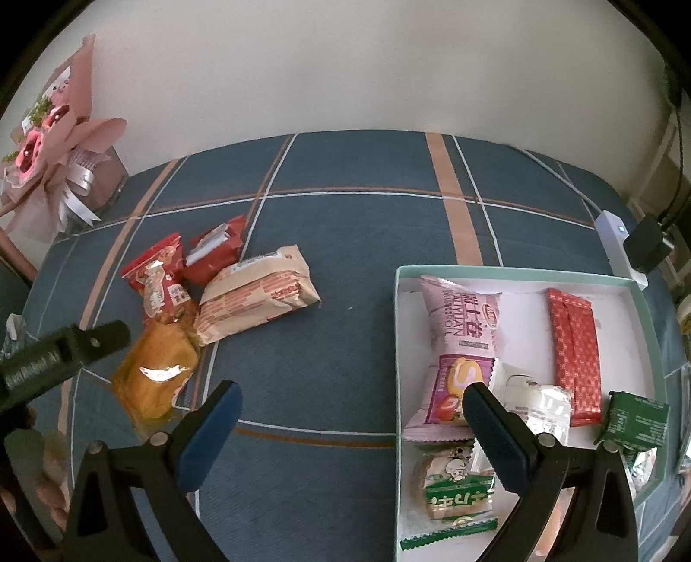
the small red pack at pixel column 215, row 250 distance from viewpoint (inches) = 7.0
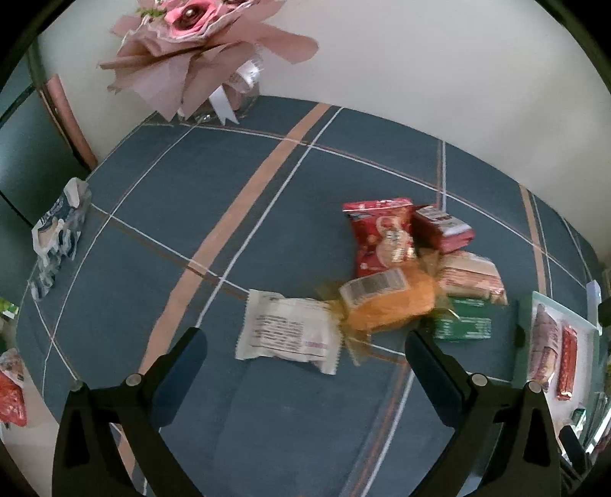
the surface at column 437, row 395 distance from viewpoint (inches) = 2.7
